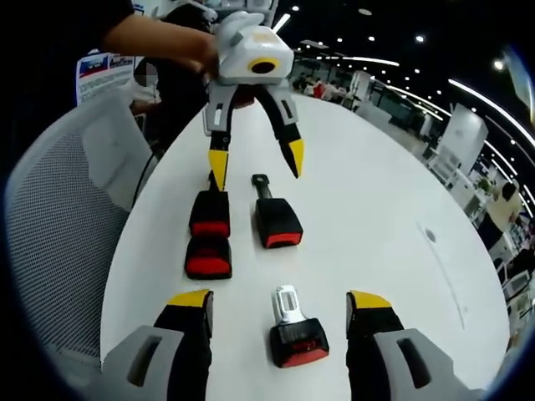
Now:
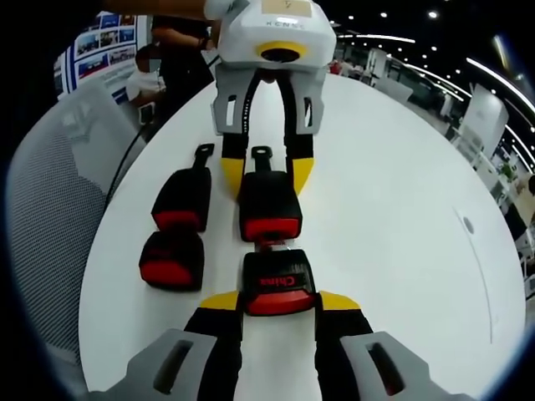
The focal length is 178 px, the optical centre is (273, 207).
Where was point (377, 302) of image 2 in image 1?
[352, 288]
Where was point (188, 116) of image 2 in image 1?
[192, 138]
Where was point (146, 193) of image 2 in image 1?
[166, 206]
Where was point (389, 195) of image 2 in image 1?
[359, 214]
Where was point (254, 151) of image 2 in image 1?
[254, 179]
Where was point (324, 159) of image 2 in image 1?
[309, 186]
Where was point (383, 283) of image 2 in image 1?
[355, 276]
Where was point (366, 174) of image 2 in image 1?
[342, 197]
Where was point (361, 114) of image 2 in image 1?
[341, 143]
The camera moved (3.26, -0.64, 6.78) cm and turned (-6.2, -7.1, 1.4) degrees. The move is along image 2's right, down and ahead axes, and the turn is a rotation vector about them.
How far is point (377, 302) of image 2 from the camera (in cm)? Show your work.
In image 1: (352, 288)
Lens distortion: too large to triangulate
Depth by eye ≈ 12.8 cm
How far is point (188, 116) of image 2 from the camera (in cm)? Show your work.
In image 1: (192, 138)
Lens distortion: too large to triangulate
Depth by eye ≈ 34.9 cm
